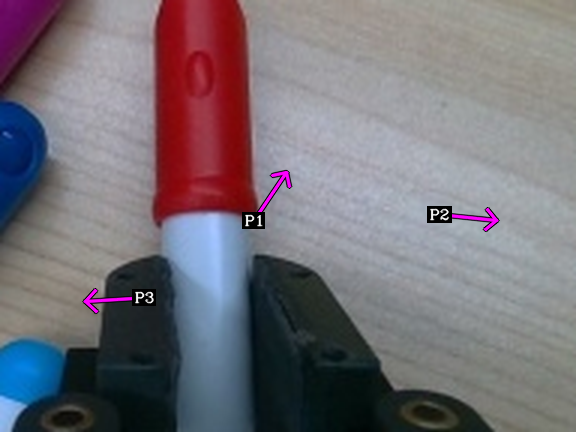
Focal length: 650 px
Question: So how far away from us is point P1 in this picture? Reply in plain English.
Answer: Estimated at 4.9 inches.

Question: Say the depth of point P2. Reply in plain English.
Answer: That's 5.0 inches.

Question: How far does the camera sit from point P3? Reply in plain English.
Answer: 4.4 inches.

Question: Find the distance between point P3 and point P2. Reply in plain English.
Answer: approx 3.0 inches

